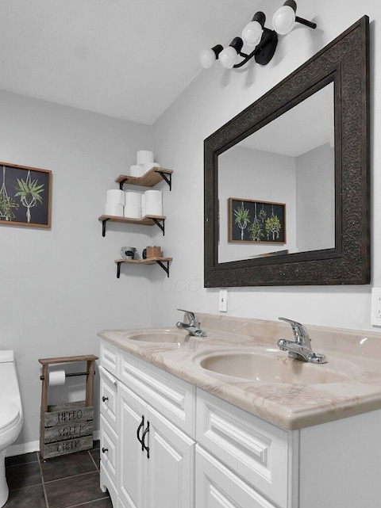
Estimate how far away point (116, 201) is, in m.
2.623
